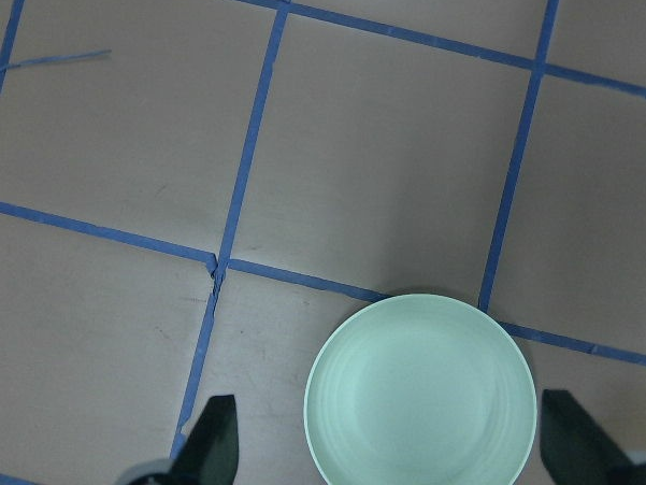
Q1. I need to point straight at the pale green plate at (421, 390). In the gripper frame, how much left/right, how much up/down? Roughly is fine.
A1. right by 5 centimeters and down by 12 centimeters

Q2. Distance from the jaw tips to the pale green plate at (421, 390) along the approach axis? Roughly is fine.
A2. approx. 28 centimeters

